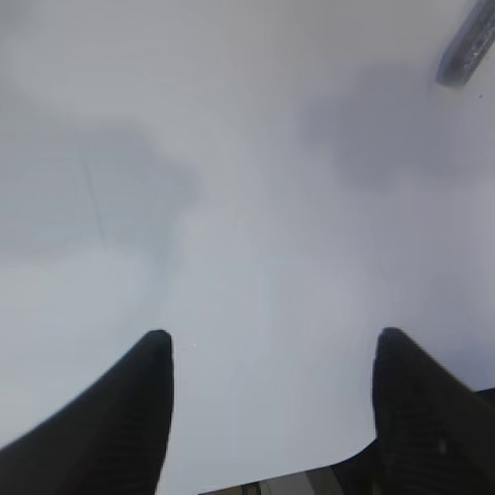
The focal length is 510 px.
Query: up or down, end-effector frame, gripper line to the grey pen, how far
A) down 6.9 cm B) up 6.9 cm
Result: B)
Query: Horizontally speaking, is the grey pen right of the tool tip?
A) Yes B) No
Result: A)
Query: With 10 cm more along my pointing direction, would I still be short of the grey pen?
A) Yes B) No
Result: A)
